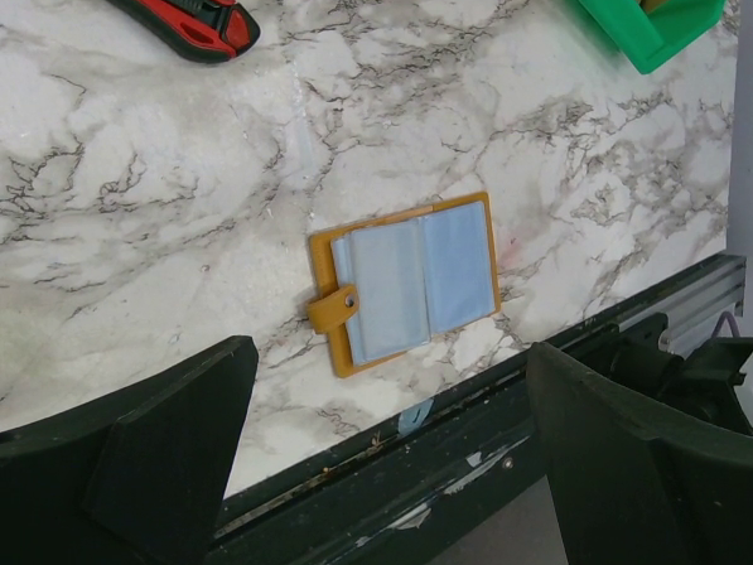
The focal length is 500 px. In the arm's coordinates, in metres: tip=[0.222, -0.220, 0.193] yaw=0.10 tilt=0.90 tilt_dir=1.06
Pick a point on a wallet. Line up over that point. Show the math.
Wallet: at (408, 276)
Where the gripper would land: (218, 281)
Offset right in the picture ≈ 0.131 m
Offset up in the picture ≈ -0.007 m
Picture right, in the arm's axes = (cos(yaw), sin(yaw)) = (cos(0.10), sin(0.10)) = (0.995, 0.100)
Picture up, in the arm's axes = (-sin(yaw), cos(yaw)) = (-0.100, 0.995)
Move = offset right * picture right + offset up * picture up = 0.131 * (0.995, 0.100) + (-0.007) * (-0.100, 0.995) = (0.131, 0.006) m
New position = tip + move = (0.222, -0.220) + (0.131, 0.006) = (0.353, -0.214) m
Distance to move = sqrt(0.131^2 + 0.006^2) = 0.131 m
Already lined up (within 0.02 m)? 0.131 >= 0.02, so no
